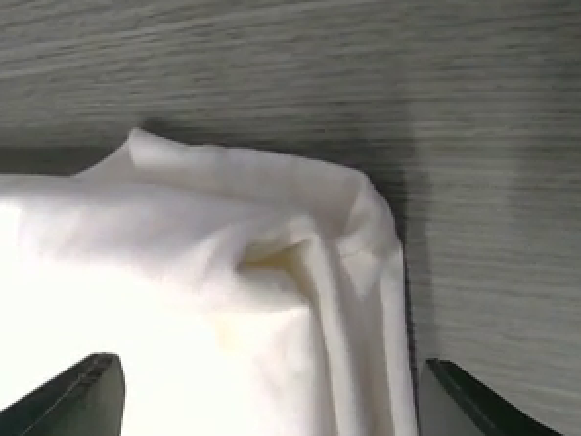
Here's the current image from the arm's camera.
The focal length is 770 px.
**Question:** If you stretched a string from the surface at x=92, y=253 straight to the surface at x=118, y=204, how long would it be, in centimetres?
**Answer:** I'd say 1.5 cm.

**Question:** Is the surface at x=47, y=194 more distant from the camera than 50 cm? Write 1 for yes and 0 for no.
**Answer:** 0

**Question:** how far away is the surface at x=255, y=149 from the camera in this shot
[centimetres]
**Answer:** Roughly 20.5 cm.

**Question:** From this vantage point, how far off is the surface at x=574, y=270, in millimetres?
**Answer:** About 174 mm.

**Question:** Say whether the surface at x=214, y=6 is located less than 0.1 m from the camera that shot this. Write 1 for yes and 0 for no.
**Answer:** 0

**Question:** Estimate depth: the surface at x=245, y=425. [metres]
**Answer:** I'd say 0.210 m.

